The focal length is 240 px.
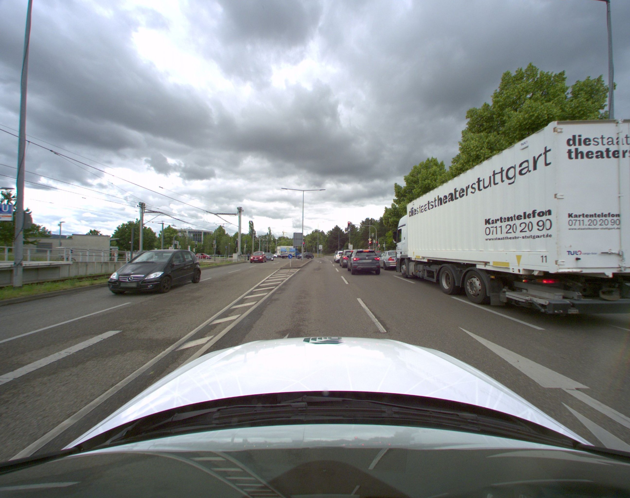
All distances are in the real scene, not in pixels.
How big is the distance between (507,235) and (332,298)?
4.70 metres

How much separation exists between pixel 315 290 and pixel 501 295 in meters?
5.53

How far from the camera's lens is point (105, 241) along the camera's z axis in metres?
33.7

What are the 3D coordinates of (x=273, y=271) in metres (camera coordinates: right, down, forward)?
(-3.47, 1.74, 17.73)

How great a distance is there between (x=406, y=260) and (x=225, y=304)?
8785 mm

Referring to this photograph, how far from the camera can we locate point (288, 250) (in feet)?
208

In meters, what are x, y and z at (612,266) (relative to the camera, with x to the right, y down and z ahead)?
(5.10, 0.32, 4.09)

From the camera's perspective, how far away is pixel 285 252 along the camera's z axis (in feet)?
206

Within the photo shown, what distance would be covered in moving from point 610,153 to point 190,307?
30.9 ft

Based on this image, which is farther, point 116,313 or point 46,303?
point 46,303

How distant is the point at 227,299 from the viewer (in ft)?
24.5

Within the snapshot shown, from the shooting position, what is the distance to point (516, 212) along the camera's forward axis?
4.90m

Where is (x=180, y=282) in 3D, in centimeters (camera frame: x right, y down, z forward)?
(-579, 144, 987)

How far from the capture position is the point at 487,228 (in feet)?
19.0

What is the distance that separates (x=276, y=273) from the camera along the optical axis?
15.2 meters

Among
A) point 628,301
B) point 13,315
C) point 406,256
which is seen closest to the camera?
point 628,301

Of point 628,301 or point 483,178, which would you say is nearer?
point 628,301

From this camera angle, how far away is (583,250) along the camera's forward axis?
13.5ft

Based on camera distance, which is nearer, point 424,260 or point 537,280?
point 537,280

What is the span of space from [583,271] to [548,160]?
2.02m

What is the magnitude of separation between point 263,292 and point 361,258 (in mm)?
6778

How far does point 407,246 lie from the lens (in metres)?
11.4

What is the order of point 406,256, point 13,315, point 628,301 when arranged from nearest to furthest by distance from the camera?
point 628,301, point 13,315, point 406,256
